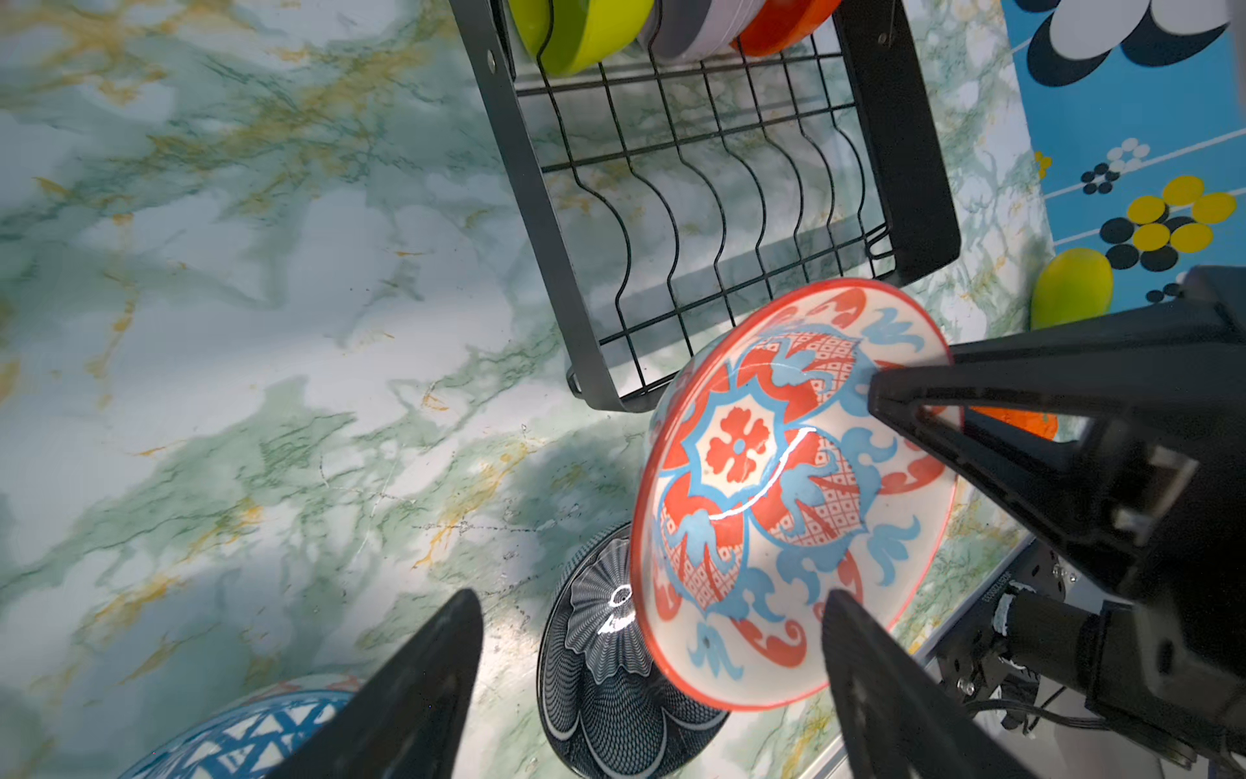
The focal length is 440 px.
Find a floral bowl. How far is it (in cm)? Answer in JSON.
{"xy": [789, 501], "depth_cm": 17.3}
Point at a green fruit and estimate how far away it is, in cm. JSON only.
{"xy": [1074, 282], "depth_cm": 45.3}
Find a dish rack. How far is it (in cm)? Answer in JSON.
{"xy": [698, 193], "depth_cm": 29.6}
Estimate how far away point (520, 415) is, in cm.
24.4
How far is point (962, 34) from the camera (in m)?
0.45
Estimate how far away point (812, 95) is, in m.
0.34
